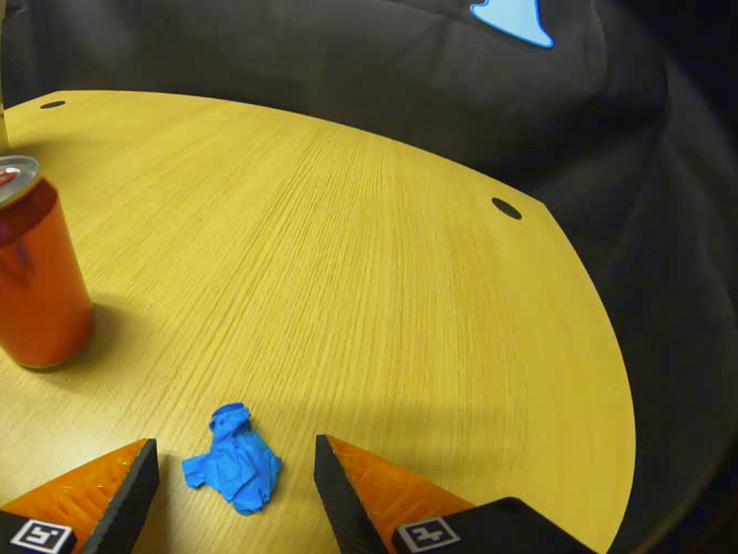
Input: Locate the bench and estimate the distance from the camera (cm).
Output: (326,257), 26.9 cm
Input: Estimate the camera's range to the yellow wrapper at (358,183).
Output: yellow wrapper not found
